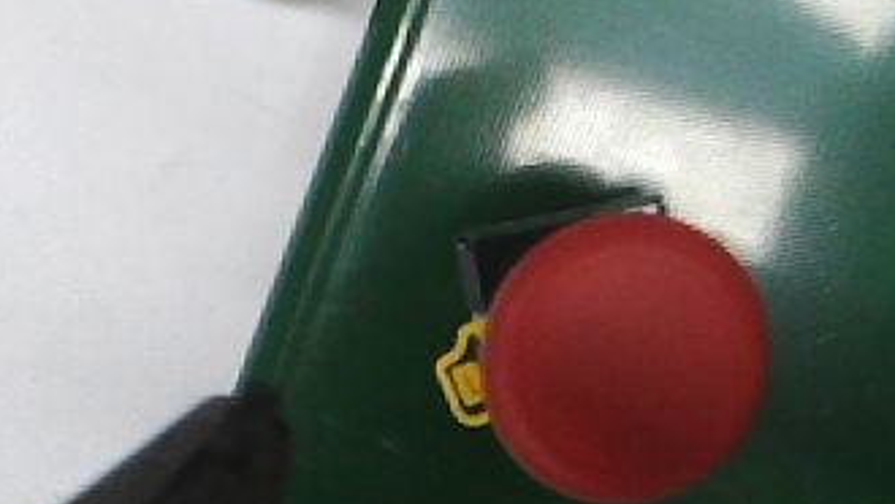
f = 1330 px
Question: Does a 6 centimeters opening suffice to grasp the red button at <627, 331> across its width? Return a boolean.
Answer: true

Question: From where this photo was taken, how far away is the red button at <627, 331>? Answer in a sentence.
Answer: The red button at <627, 331> lies at roughly 18.3 centimeters from the camera.

